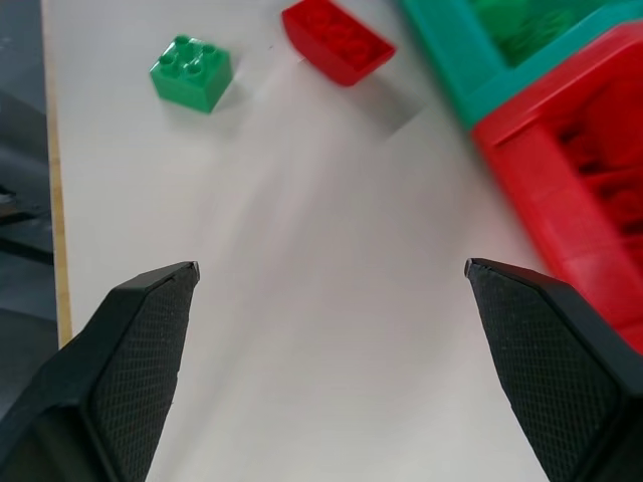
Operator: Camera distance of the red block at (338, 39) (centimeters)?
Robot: Around 22.4 centimeters.
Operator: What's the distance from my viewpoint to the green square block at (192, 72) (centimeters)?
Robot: Somewhere near 21.3 centimeters.
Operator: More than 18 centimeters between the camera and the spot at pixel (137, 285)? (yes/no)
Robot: no
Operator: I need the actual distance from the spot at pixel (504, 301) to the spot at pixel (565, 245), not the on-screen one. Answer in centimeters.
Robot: ~11.3 centimeters
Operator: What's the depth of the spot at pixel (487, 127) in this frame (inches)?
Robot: The camera is 7.4 inches from the spot at pixel (487, 127).
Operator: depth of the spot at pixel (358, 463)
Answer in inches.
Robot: Around 6.1 inches.
